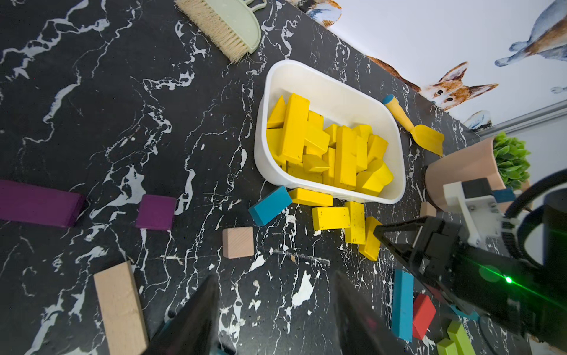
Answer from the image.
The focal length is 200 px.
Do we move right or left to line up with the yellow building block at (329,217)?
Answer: Right
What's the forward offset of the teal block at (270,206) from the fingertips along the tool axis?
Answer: 13.9 cm
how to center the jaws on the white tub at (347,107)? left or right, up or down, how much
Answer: 12.0 cm to the right / 2.8 cm up
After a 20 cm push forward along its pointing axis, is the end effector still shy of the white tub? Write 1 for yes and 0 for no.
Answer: 1
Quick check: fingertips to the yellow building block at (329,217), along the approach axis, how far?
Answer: 17.0 cm
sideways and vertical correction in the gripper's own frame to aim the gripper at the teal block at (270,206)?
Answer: 0.8 cm to the left / 5.6 cm down
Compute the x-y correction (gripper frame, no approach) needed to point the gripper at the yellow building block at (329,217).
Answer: 7.7 cm to the right / 9.8 cm down
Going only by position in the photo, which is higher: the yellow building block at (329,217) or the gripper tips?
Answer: The yellow building block at (329,217)
